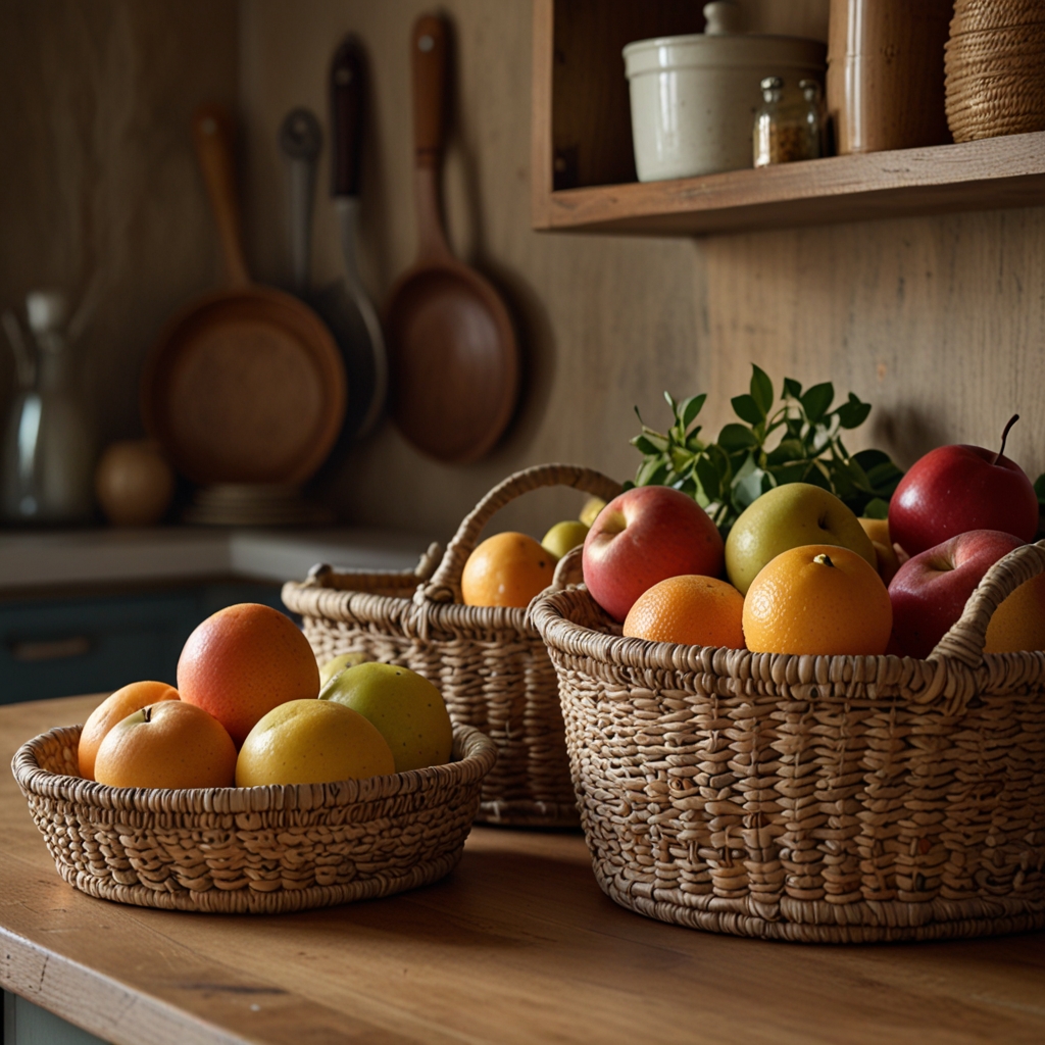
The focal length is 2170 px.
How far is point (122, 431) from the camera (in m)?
2.26
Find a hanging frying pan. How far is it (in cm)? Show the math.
Pixel: (242, 360)
Edges: (210, 106), (257, 480)
Span in pixels = √((257 − 210)² + (480 − 106)²) = 377 px
Real span ≈ 38.1 cm
Depth = focal length × real span ÷ span in pixels = 2170 × 38.1 ÷ 377 = 219.3 cm
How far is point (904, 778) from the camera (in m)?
1.08
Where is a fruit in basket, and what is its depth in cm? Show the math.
Pixel: (311, 746)
Edges: (241, 750), (385, 742)
Span in pixels = √((385 − 241)² + (750 − 742)²) = 144 px
Real span ≈ 7.6 cm
Depth = focal length × real span ÷ span in pixels = 2170 × 7.6 ÷ 144 = 114.5 cm
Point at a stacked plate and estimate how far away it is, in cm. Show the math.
Pixel: (254, 506)
Edges: (189, 505), (330, 510)
Span in pixels = √((330 − 189)² + (510 − 505)²) = 141 px
Real span ≈ 13.7 cm
Depth = focal length × real span ÷ span in pixels = 2170 × 13.7 ÷ 141 = 210.8 cm
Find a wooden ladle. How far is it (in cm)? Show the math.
Pixel: (445, 303)
Edges: (420, 17), (458, 463)
Span in pixels = √((458 − 420)² + (463 − 17)²) = 448 px
Real span ≈ 41.3 cm
Depth = focal length × real span ÷ span in pixels = 2170 × 41.3 ÷ 448 = 200.0 cm
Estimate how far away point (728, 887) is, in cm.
111.1
